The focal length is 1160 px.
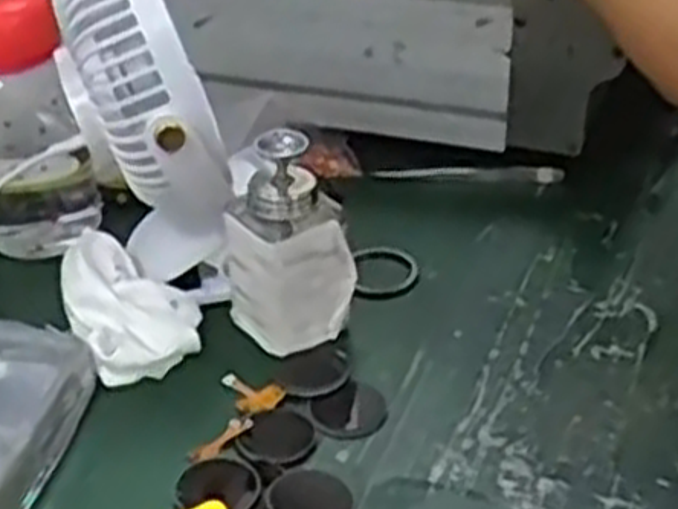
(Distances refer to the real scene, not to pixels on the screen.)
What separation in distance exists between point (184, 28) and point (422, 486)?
398mm

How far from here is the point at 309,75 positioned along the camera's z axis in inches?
31.54

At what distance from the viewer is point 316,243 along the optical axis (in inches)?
24.08

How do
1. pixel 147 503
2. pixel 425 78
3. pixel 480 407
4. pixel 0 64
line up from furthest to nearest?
pixel 425 78
pixel 0 64
pixel 480 407
pixel 147 503

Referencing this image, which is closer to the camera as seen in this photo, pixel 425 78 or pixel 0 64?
pixel 0 64

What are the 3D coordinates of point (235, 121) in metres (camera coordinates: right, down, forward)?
(-0.069, -0.089, 0.783)

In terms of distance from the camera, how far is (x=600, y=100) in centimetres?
72.3

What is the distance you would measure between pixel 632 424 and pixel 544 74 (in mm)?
239

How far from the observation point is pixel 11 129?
68.5cm

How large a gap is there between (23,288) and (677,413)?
1.323ft

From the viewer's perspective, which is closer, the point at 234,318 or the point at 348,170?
the point at 234,318

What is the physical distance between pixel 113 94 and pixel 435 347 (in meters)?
0.221

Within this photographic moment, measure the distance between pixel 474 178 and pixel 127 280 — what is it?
0.253 m

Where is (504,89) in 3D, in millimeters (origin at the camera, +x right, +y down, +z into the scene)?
(103, -103, 740)

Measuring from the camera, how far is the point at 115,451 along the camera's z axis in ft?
1.922

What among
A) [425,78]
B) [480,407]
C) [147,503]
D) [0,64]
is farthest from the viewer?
[425,78]

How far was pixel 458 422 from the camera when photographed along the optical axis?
1.954 ft

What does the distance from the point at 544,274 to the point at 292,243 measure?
0.176 meters

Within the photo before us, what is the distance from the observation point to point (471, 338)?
65.4 centimetres

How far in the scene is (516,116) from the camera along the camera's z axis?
0.750m

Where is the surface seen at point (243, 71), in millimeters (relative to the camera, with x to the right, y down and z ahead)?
(-67, -127, 814)

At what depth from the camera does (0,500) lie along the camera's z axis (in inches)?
21.02

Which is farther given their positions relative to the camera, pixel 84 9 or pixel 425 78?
pixel 425 78
